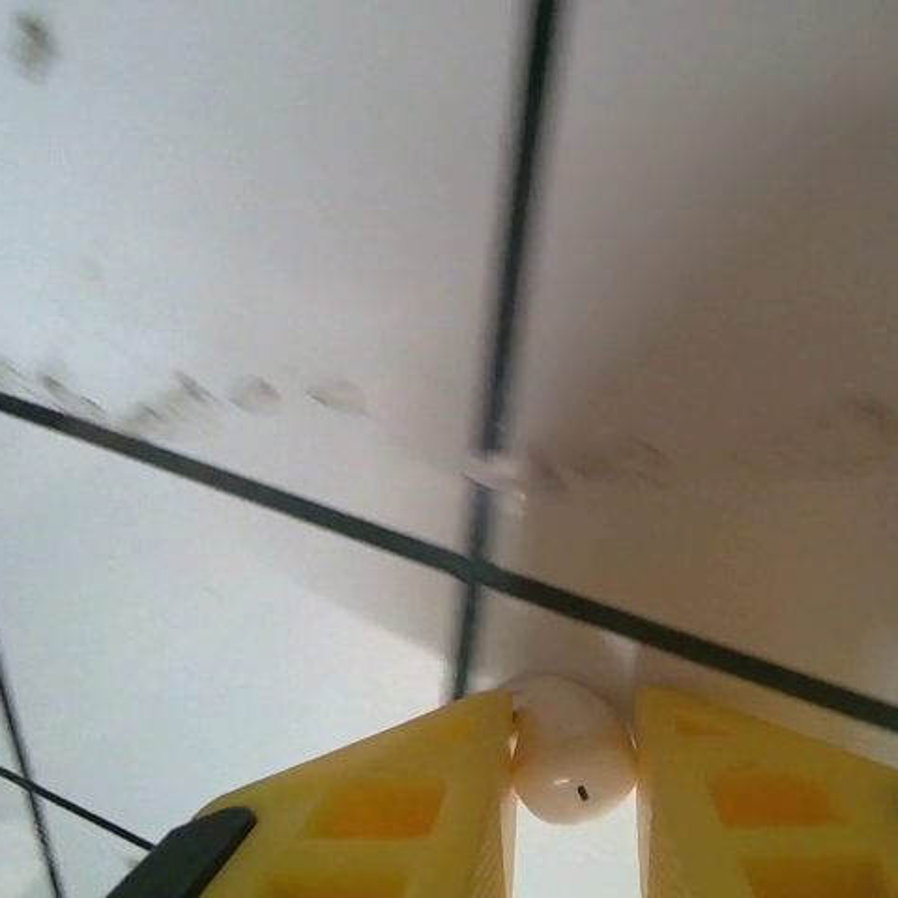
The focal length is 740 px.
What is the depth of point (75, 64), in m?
0.084
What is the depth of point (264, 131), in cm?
8.0
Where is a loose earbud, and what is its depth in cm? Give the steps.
Location: (562, 736)
Edge pixels: (567, 681), (576, 823)
Apparent size = √((576 − 567)² + (823 − 681)²) = 142 px
Actual size ≈ 1.8 cm
Depth = focal length × actual size / apparent size = 740 × 1.8 / 142 = 9.4 cm
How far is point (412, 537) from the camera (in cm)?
9.6
